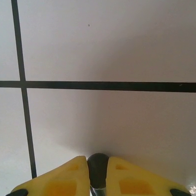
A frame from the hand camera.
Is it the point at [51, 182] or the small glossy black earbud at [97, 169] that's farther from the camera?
The small glossy black earbud at [97, 169].

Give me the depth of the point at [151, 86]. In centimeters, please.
About 8.4 cm.

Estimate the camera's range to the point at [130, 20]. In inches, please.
About 3.2 in.

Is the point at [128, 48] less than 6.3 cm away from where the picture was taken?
Nope.

